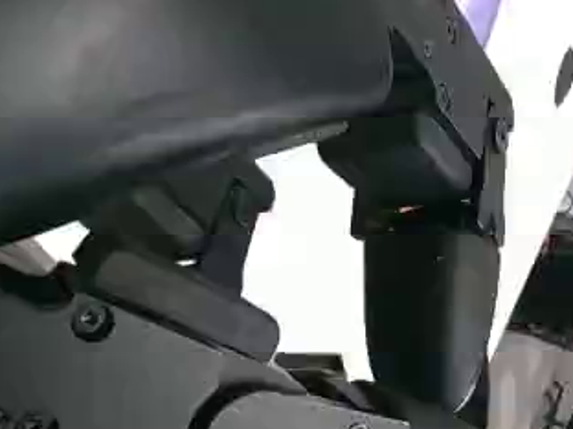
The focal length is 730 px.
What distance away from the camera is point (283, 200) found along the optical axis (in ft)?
1.052

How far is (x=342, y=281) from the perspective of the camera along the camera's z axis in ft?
1.281

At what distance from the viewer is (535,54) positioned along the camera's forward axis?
570 mm

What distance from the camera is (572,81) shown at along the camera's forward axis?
69.7 centimetres

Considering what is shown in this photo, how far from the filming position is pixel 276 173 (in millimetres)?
309
